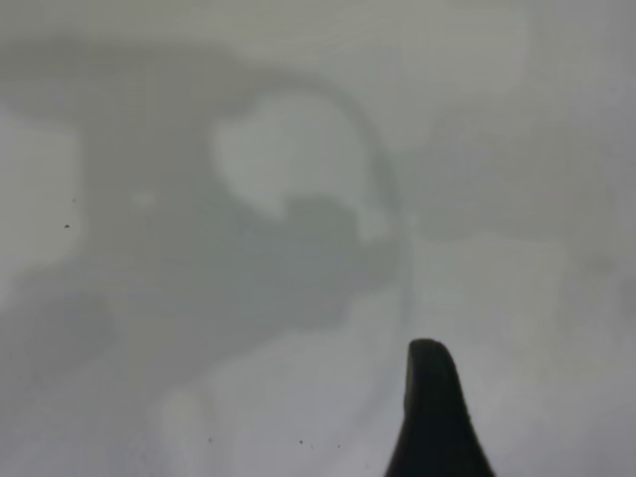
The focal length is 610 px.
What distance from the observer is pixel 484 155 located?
274 millimetres

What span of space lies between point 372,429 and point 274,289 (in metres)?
0.084

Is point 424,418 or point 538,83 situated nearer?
point 424,418

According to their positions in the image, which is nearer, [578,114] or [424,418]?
[424,418]

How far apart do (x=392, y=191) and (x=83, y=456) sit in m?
0.168

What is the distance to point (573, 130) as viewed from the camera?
0.932 feet

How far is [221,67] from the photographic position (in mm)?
237

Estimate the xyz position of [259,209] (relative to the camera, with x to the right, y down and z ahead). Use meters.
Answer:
(-0.027, -0.015, 0.250)

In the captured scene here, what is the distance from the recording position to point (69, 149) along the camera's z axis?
0.746 ft

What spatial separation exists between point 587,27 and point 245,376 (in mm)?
218

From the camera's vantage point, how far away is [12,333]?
23.3cm

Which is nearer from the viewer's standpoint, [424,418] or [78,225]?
[424,418]

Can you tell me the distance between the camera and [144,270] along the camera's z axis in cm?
24.2

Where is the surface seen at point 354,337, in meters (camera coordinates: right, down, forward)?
(0.013, 0.041, 0.272)

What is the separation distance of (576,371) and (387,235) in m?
0.127

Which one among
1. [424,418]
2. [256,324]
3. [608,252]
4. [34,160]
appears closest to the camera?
[424,418]

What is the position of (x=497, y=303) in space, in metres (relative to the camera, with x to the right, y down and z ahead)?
(0.082, 0.027, 0.290)

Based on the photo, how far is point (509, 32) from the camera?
0.267 metres

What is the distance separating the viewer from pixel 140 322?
0.806 feet

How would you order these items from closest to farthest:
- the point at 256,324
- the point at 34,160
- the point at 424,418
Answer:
the point at 424,418 < the point at 34,160 < the point at 256,324

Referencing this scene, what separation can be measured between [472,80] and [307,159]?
0.081m

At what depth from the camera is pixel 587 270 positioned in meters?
0.300

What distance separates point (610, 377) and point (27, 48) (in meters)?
0.304
